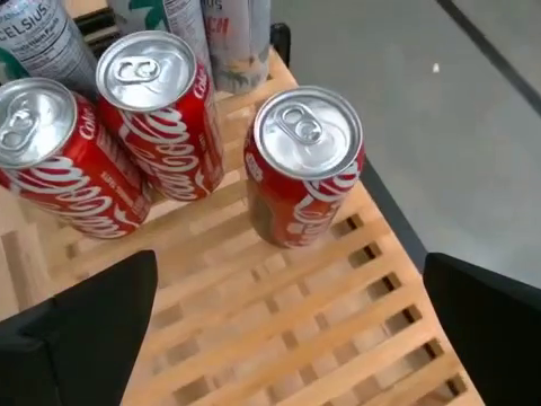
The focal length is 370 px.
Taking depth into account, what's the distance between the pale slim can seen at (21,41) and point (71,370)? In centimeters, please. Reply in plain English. The real-world distance between the pale slim can seen at (21,41) and point (71,370) is approximately 18.6 centimeters.
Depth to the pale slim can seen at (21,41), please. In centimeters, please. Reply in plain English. From where the picture was taken, the pale slim can seen at (21,41) is about 18.2 centimeters away.
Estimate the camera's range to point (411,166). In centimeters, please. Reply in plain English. From the viewpoint of this photo, point (411,166) is 142.1 centimeters away.
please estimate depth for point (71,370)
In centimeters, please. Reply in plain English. The distance between the lens and point (71,370) is 6.5 centimeters.
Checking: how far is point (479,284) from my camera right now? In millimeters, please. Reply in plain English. In this image, the depth of point (479,284) is roughly 84 millimeters.
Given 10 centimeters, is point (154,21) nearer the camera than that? No
